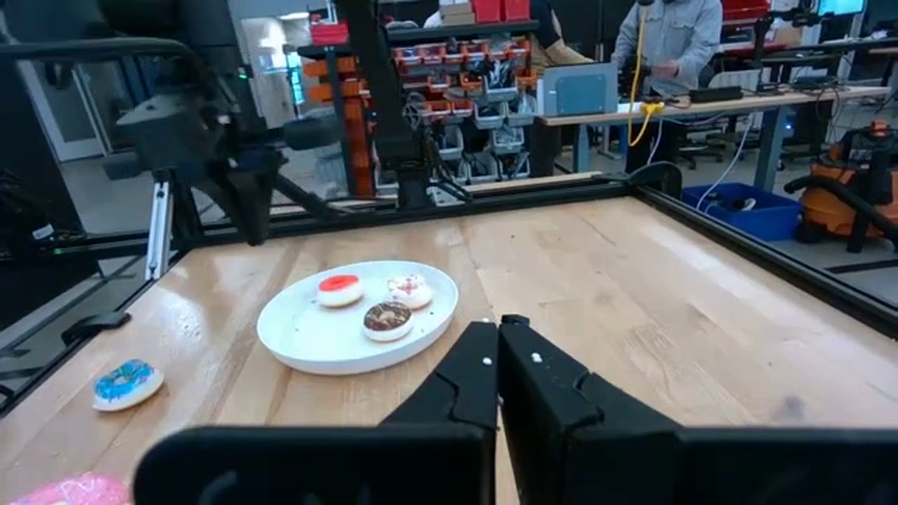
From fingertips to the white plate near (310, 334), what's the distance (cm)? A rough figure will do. 37 centimeters
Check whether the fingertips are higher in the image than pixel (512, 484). yes
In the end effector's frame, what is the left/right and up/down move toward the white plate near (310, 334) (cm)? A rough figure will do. 15 centimeters to the left, 17 centimeters down
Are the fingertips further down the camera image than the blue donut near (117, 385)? no
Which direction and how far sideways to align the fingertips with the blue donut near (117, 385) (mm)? 284 millimeters to the left
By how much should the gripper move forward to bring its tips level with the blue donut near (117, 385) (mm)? 209 millimeters
